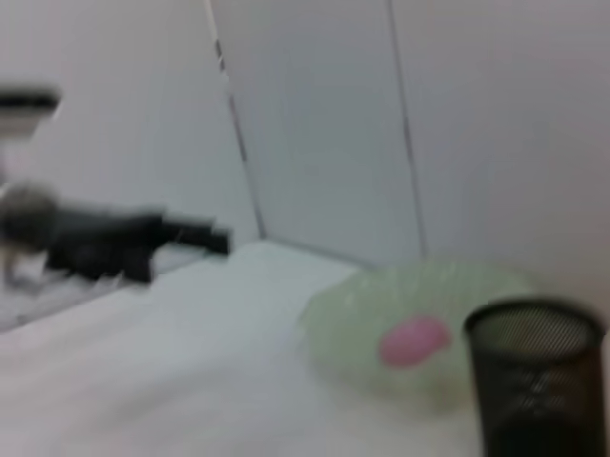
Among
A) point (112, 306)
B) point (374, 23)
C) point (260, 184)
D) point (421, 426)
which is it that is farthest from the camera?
point (260, 184)

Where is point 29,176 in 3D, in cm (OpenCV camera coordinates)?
(-39.2, -7.4, 80.9)

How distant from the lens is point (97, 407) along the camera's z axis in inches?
22.26

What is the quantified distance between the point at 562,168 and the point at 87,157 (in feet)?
2.112

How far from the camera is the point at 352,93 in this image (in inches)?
27.91

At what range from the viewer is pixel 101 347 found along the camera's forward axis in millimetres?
703

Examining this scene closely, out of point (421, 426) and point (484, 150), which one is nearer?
point (421, 426)

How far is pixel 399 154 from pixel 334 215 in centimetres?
18.1

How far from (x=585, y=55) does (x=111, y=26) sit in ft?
2.113

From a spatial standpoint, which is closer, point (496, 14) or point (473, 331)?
point (473, 331)

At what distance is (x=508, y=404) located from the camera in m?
0.348

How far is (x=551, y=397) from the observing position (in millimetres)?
334

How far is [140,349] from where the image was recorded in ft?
2.220

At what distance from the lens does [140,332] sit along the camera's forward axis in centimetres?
72.4

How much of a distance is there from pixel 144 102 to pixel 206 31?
0.152 metres

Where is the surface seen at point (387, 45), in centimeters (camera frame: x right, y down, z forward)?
(8.3, -20.3, 63.5)

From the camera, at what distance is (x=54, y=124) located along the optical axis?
2.673 feet

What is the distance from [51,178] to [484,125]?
0.598 m

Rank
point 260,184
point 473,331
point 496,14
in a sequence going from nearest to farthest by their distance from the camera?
point 473,331
point 496,14
point 260,184

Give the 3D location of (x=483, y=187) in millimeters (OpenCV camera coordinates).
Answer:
(176, -44, 593)

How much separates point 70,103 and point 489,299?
625mm

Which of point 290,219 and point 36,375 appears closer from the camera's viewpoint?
point 36,375

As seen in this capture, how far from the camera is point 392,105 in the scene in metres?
0.659
